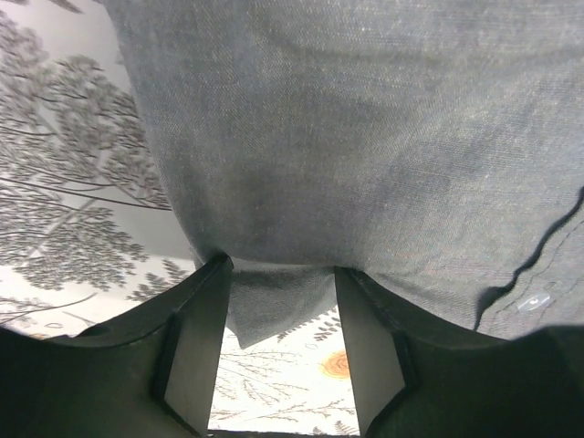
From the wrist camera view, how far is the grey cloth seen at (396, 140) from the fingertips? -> 6.7 centimeters
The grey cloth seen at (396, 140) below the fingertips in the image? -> no
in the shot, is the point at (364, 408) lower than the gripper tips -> yes
